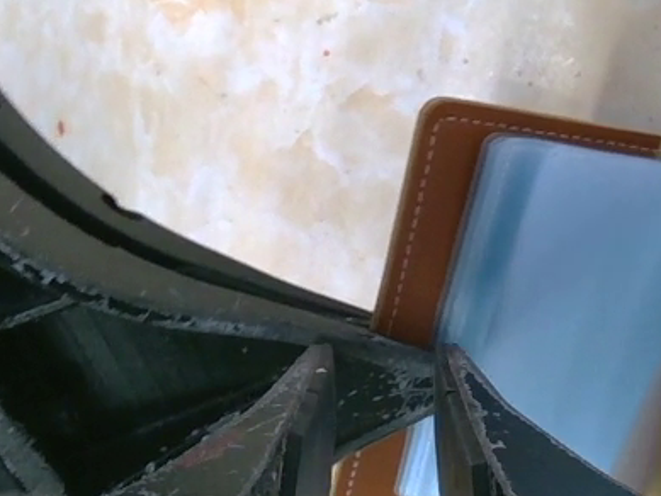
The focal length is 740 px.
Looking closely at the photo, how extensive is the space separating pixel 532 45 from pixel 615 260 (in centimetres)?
7.8

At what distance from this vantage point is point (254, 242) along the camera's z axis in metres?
0.294

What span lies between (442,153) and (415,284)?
0.091 ft

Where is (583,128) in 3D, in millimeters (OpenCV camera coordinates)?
(53, -25, 151)

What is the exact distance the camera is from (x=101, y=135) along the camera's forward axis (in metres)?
0.364

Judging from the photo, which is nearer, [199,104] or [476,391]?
[476,391]

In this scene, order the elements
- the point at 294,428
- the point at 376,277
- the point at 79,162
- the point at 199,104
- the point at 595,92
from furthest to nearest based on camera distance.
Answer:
the point at 79,162
the point at 199,104
the point at 376,277
the point at 595,92
the point at 294,428

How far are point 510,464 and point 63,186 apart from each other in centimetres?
10.0

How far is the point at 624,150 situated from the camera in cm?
15.4

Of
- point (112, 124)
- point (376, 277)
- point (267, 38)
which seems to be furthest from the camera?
point (112, 124)

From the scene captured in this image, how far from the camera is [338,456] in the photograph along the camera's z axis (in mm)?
164

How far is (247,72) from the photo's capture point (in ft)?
0.930

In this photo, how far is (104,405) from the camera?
14.5 centimetres

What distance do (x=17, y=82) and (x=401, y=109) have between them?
0.875 feet

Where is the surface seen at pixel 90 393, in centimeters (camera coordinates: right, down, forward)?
(-4.5, 2.7, 14.3)

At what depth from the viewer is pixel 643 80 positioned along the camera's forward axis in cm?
17.9

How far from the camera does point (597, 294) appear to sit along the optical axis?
0.149 meters

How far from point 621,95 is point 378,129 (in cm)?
8.3

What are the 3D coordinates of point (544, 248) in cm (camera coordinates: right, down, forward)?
(4.4, 0.0, 14.6)

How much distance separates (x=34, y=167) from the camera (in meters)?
0.140

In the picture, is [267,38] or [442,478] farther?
[267,38]

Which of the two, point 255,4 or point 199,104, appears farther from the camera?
point 199,104
